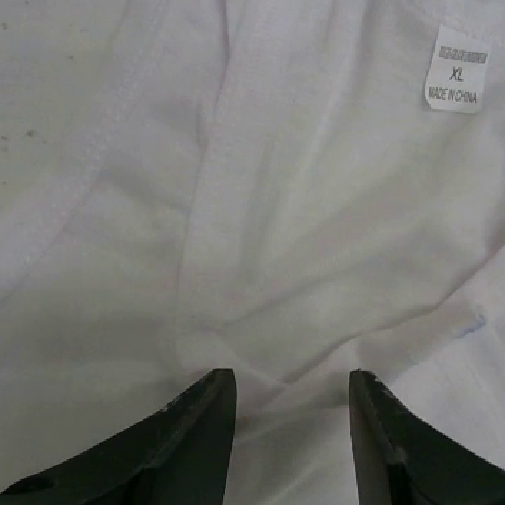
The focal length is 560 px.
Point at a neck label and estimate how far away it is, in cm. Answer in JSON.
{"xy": [457, 69], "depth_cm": 16.8}
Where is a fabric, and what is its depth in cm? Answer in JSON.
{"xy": [332, 212], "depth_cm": 16.5}
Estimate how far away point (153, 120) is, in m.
0.154
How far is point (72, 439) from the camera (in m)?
0.158
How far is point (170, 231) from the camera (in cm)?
15.7
